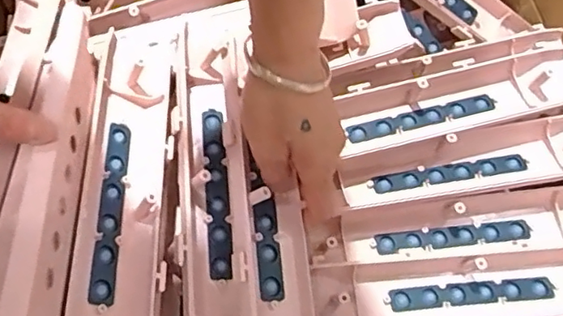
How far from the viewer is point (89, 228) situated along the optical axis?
1.173 feet

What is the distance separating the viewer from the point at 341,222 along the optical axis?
1.569 ft

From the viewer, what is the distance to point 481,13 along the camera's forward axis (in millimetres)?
571

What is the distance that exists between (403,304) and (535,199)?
14.8 centimetres

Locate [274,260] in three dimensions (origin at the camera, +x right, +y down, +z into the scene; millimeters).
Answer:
(-5, 70, 395)

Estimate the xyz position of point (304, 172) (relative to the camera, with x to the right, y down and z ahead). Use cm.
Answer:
(1.4, 0.9, 36.3)

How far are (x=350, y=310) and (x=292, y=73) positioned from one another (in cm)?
19.7

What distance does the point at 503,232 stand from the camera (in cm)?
49.0

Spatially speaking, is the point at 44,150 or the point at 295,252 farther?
the point at 295,252

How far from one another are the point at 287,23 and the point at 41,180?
166 mm

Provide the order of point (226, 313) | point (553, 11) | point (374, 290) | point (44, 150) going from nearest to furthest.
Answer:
point (44, 150), point (226, 313), point (374, 290), point (553, 11)

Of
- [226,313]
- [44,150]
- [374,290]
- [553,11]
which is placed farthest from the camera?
[553,11]

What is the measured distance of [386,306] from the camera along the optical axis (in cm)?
44.6

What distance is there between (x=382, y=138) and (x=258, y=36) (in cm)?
18.2

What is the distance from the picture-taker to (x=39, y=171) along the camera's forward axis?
31.9cm

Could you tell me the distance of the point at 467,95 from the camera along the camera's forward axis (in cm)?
49.4

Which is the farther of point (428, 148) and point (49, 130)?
point (428, 148)

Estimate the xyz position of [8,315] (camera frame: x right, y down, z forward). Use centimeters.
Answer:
(-13.7, 7.9, 28.1)

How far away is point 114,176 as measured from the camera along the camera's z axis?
38.7cm

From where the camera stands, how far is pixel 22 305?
285 millimetres

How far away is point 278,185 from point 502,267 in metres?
0.201

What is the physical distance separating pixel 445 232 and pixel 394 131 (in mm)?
94

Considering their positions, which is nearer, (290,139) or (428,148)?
(290,139)
